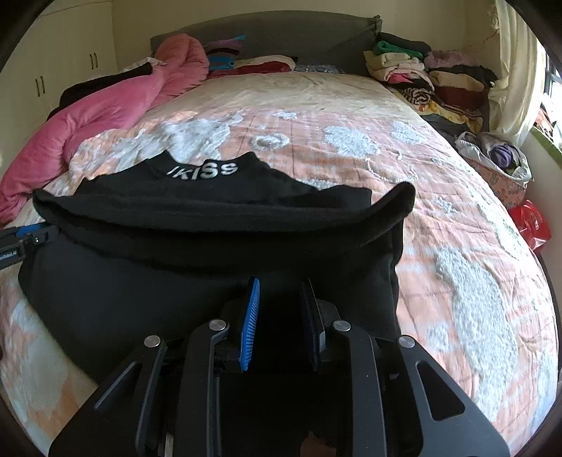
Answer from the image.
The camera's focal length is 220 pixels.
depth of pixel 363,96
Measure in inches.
25.7
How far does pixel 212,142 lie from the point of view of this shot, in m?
0.330
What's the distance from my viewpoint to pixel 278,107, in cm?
50.0
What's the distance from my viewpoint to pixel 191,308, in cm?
12.4
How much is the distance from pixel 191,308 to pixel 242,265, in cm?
4.4
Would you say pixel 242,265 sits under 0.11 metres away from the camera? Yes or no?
no
